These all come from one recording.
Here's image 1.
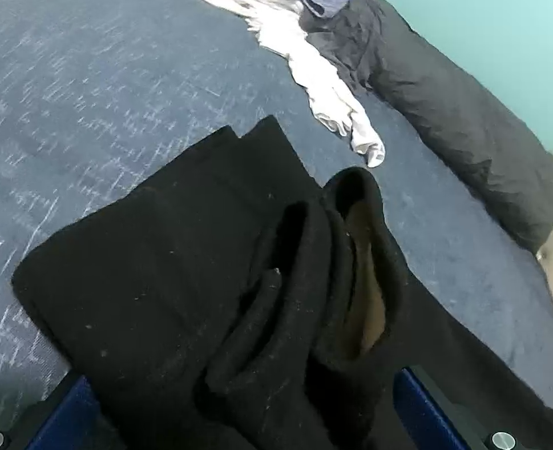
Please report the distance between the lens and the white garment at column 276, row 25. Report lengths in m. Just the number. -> 0.481
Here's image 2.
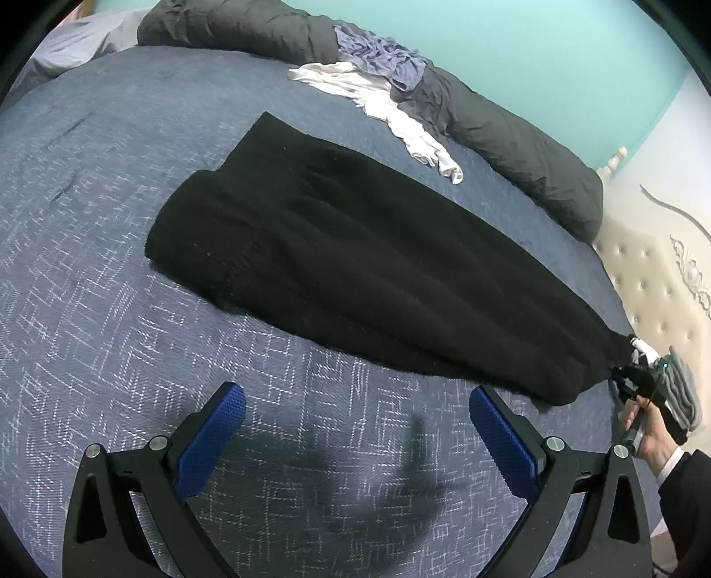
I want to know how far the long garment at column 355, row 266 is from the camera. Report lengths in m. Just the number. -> 0.144
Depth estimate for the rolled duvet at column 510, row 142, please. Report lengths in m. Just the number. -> 0.649
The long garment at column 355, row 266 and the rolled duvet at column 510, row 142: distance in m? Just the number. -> 0.846
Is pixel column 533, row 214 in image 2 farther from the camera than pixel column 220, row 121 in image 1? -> Yes.
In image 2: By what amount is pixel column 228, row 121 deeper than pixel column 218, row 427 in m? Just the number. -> 0.158
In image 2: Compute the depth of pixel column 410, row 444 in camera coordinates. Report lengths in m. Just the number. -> 0.144
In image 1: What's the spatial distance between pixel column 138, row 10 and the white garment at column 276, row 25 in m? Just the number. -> 0.246
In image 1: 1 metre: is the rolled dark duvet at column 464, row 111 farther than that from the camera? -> No.
